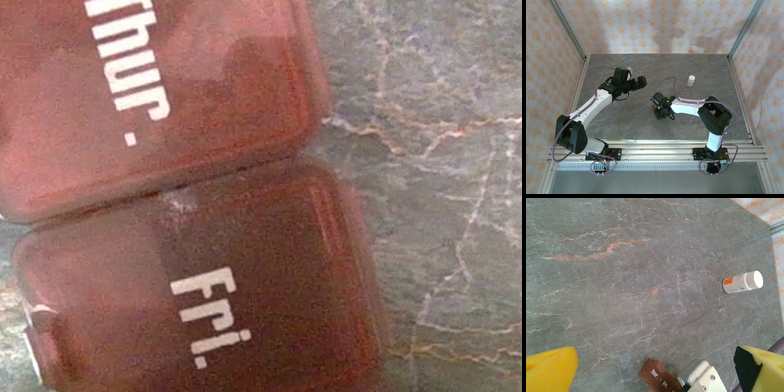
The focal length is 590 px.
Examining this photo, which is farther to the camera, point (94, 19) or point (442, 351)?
point (442, 351)

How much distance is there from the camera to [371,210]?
0.087m

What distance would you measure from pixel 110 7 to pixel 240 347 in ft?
0.132

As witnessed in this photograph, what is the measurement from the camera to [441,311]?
0.291 feet

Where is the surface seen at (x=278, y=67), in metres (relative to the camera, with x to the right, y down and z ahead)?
(0.002, -0.014, 0.065)

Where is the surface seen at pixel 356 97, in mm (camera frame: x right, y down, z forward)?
(14, -14, 86)

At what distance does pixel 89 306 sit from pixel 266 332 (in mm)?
21

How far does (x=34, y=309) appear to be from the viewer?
0.226ft

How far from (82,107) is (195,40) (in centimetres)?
1.4

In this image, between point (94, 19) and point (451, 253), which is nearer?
point (94, 19)

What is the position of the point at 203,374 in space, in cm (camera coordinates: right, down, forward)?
(-0.7, 2.1, 6.8)

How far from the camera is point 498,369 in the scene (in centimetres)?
8.9

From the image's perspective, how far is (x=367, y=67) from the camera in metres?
0.086

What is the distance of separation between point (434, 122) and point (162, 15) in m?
0.043

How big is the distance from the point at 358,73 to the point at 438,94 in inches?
0.48

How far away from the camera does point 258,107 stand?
65 millimetres

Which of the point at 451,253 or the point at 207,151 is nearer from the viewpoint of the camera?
the point at 207,151

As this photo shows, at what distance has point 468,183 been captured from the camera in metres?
0.087

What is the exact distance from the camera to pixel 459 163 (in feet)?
0.283

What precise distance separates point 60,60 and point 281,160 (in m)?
0.026

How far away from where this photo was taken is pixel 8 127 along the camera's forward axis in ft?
0.218
